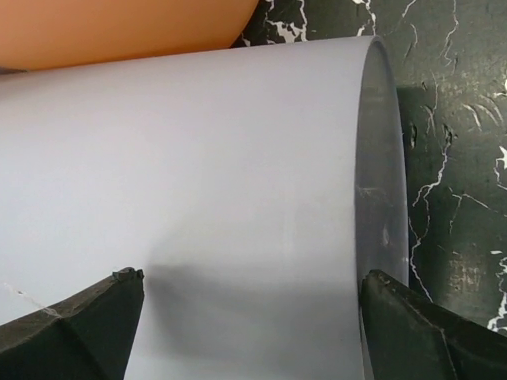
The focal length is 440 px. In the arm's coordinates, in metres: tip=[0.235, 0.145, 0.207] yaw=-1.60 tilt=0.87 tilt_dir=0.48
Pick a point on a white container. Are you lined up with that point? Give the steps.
White container: pixel (201, 167)
Spot straight below the gripper: (248, 277)
Error right in the picture ≈ -0.022 m
Error up in the picture ≈ 0.037 m
Picture right, in the arm's axes = (cos(yaw), sin(yaw)) = (cos(-1.60), sin(-1.60)) = (-0.029, -1.000)
Picture up, in the arm's axes = (-sin(yaw), cos(yaw)) = (1.000, -0.029)
Move = error right · picture right + error up · picture up = -0.022 · (-0.029, -1.000) + 0.037 · (1.000, -0.029) = (0.038, 0.021) m
Goal = tip + move = (0.235, 0.145) + (0.038, 0.021) = (0.273, 0.166) m
Length of the move = √(0.038² + 0.021²) = 0.043 m
Lined up (within 0.02 m)? 0.043 ≥ 0.02, so no
